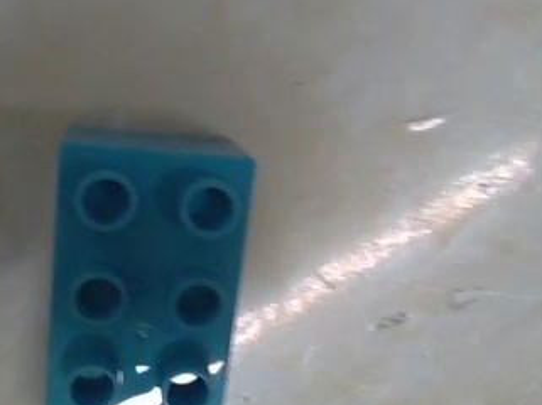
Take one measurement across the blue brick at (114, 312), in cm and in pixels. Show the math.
Physical size ~ 3.0 cm
Edge pixels: (51, 308), (233, 320)
Apparent size = sqrt((233 - 51)**2 + (320 - 308)**2) = 182 px
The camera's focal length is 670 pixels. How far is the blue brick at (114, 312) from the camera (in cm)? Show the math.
Distance = focal length * physical size / apparent size = 670 * 3.0 / 182 = 11.0 cm
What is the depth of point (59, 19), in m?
0.114
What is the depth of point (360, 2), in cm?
12.0
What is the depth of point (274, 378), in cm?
14.1
